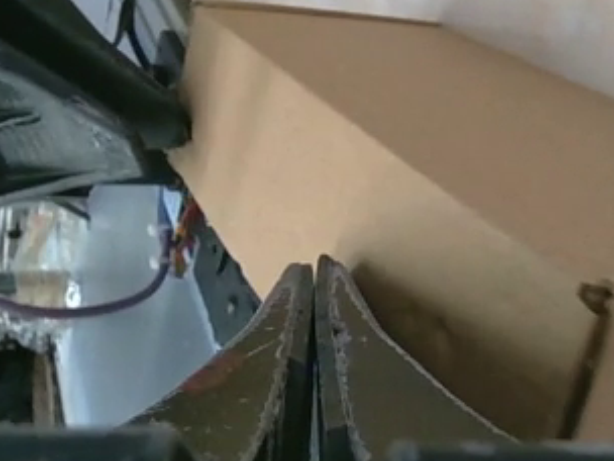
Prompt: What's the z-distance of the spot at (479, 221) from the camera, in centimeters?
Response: 11.4 centimeters, roughly.

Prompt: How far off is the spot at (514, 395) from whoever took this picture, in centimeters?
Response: Depth: 10.8 centimeters.

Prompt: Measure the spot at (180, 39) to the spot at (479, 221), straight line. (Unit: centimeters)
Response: Approximately 47.2 centimeters.

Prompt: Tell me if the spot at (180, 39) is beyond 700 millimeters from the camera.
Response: no

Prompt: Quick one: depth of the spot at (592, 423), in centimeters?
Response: About 10.0 centimeters from the camera.

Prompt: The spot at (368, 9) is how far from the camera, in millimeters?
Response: Roughly 321 millimeters from the viewpoint.

